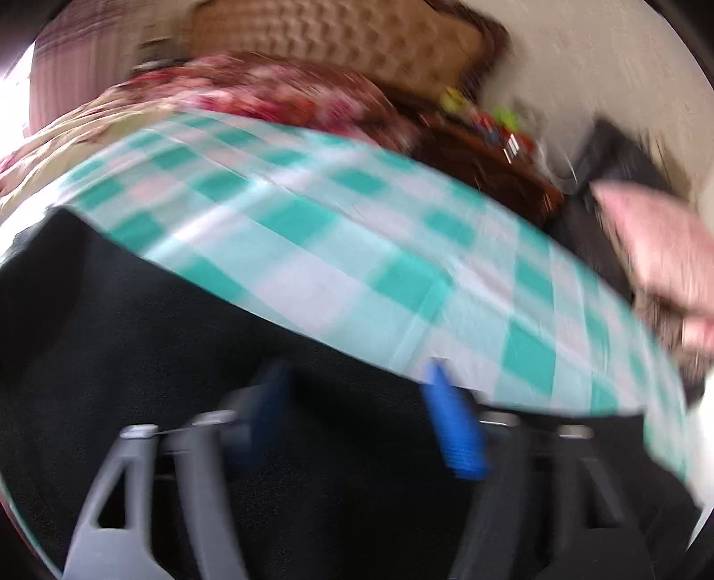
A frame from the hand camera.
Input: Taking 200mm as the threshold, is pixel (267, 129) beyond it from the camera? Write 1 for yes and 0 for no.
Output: 1
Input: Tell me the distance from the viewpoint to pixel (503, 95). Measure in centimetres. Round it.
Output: Approx. 86cm
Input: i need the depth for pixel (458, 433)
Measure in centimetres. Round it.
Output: Approx. 7cm
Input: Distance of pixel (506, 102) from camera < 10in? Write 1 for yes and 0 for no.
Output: 0
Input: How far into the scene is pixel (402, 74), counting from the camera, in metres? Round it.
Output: Approx. 0.94m
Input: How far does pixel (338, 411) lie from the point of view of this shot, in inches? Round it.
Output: Approx. 5in
